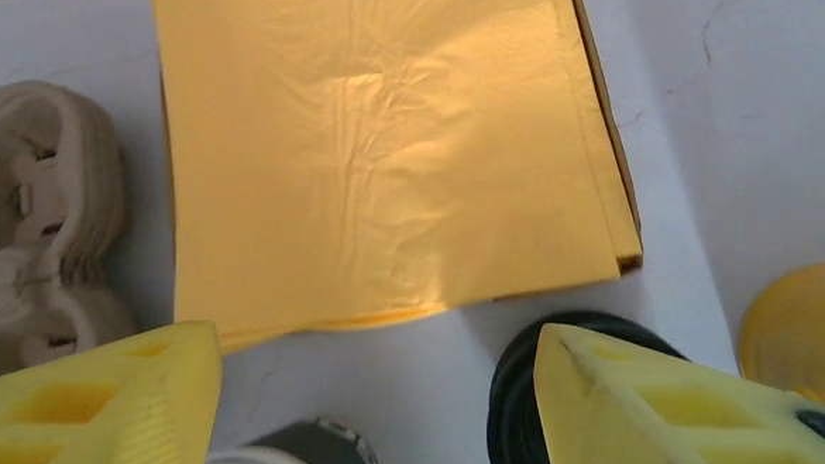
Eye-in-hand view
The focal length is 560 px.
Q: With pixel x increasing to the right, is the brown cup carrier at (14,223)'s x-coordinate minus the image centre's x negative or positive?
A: negative
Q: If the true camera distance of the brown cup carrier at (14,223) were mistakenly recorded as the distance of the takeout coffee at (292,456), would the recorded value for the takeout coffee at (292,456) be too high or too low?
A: too high
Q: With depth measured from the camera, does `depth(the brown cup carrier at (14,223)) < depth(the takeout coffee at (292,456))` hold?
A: no
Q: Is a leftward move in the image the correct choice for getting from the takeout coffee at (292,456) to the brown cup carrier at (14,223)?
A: yes
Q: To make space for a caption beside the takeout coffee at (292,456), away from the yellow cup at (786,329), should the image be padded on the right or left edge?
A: left
